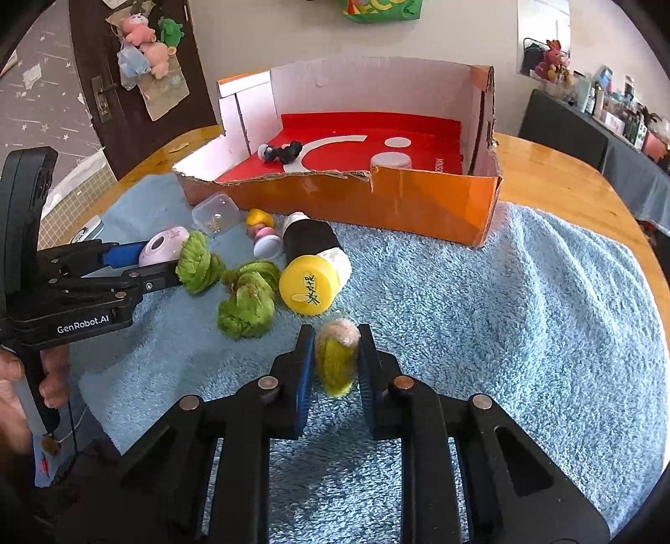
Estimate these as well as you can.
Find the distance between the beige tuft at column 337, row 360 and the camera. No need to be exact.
Around 103 mm.
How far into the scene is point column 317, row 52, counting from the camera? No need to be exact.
960 mm, roughly.
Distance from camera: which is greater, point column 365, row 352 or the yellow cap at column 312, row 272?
The yellow cap at column 312, row 272, it's more distant.
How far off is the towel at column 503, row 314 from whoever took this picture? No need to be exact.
120 mm.
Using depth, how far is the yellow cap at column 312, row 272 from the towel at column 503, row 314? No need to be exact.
approx 107 mm
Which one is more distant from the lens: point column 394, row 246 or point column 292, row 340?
I think point column 394, row 246.
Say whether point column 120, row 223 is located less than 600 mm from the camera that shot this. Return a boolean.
true
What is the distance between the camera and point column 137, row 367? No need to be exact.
Somewhere near 123 mm.
